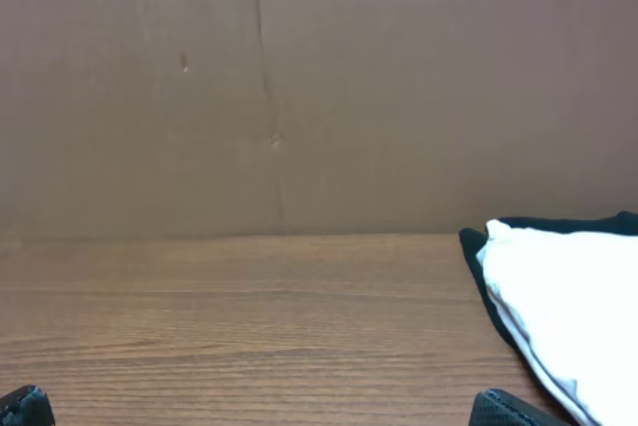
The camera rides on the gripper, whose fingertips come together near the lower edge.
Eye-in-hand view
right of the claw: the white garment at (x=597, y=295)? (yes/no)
Yes.
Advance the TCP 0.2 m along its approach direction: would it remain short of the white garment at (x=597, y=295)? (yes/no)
Yes.
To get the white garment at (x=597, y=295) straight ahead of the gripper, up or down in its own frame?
Down.
